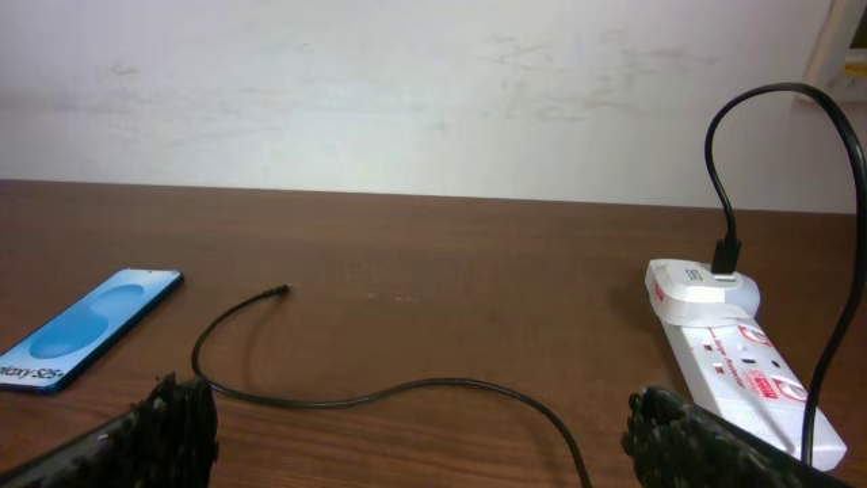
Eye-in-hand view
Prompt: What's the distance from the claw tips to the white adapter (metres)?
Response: Distance is 0.286 meters.

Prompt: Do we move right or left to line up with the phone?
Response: I'd say left.

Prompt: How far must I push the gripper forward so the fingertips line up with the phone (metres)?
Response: Roughly 0.203 meters ahead of the tips.

